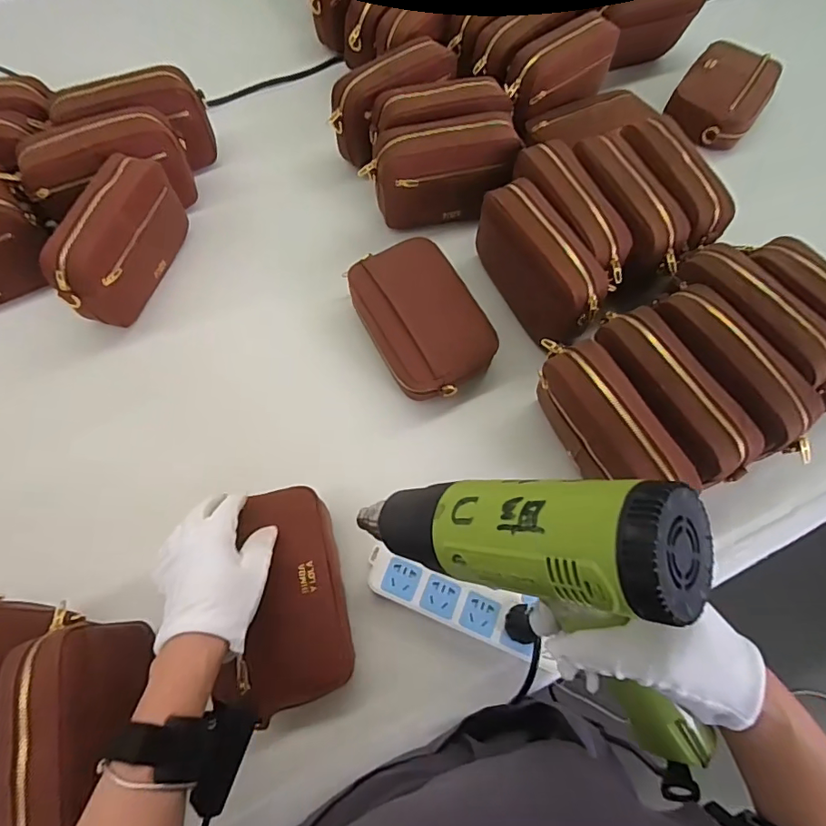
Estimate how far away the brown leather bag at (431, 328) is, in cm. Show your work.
Endpoints: (370, 254), (454, 394)
Physical size: about 19.3 cm
Size in the image = sqrt((454 - 370)^2 + (394 - 254)^2) = 163 px
Focal length: about 500 px
Depth = focal length * physical size / size in the image = 500 * 19.3 / 163 = 59.2 cm
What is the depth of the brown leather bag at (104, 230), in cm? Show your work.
Endpoints: (164, 170), (68, 304)
Physical size: about 20.2 cm
Size in the image = sqrt((164 - 68)^2 + (304 - 170)^2) = 165 px
Depth = focal length * physical size / size in the image = 500 * 20.2 / 165 = 61.2 cm
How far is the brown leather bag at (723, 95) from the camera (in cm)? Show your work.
Endpoints: (767, 54), (701, 147)
Physical size: about 17.9 cm
Size in the image = sqrt((767 - 701)^2 + (147 - 54)^2) = 114 px
Depth = focal length * physical size / size in the image = 500 * 17.9 / 114 = 78.5 cm
